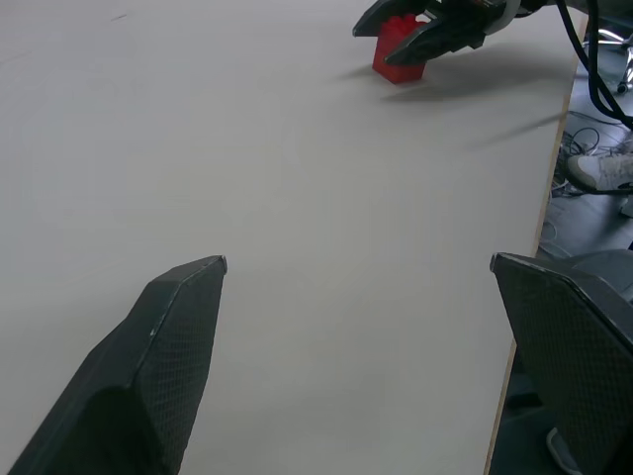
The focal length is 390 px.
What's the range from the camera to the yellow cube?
I can't find the yellow cube in this picture.

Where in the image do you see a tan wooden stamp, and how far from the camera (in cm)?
This image doesn't seem to have a tan wooden stamp in it.

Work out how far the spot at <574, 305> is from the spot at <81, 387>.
roughly 8.3 centimetres

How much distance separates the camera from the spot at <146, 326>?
roughly 6.5 centimetres

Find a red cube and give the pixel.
<400, 74>

